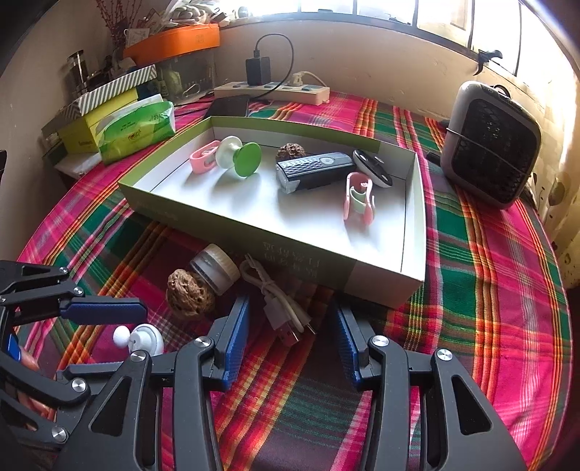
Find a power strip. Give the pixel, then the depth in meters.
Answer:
(306,95), 0.346 meters

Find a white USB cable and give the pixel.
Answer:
[276,304]

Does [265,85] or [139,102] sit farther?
[265,85]

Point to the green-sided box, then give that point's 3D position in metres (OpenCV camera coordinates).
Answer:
(290, 250), at (0.001, 0.004, 0.117)

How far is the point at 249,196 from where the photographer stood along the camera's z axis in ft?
0.609

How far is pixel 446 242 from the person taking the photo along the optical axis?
15.4cm

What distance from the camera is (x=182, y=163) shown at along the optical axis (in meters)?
0.224

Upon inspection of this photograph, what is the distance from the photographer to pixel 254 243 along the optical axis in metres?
0.126

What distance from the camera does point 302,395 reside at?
9.5cm

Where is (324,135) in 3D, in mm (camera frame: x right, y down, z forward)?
(37, -108, 204)

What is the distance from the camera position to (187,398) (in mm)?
49

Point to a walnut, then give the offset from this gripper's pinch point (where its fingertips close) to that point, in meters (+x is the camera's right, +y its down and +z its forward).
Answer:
(190, 295), offset (-0.051, -0.009, -0.024)

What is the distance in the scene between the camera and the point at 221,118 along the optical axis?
0.758 ft

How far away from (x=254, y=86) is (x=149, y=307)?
0.456m

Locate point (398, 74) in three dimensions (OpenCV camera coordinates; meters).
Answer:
(0.253, -0.389, 0.359)

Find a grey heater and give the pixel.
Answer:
(489, 145)

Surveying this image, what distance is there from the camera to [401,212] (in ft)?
0.567

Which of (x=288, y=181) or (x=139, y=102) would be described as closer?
(x=288, y=181)

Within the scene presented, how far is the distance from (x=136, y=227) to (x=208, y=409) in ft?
0.579

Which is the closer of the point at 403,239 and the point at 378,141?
the point at 403,239

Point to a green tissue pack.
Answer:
(134, 130)
